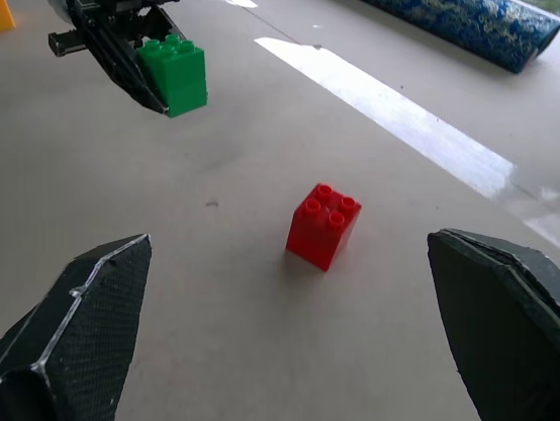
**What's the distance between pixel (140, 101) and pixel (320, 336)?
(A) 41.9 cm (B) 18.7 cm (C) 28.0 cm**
B

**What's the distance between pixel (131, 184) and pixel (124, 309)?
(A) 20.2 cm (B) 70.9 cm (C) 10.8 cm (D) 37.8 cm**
A

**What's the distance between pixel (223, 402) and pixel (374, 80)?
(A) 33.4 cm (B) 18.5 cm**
A

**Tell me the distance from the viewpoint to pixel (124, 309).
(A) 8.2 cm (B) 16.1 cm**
A

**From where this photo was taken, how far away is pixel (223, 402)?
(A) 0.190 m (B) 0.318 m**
A

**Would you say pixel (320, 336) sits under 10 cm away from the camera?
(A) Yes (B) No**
B

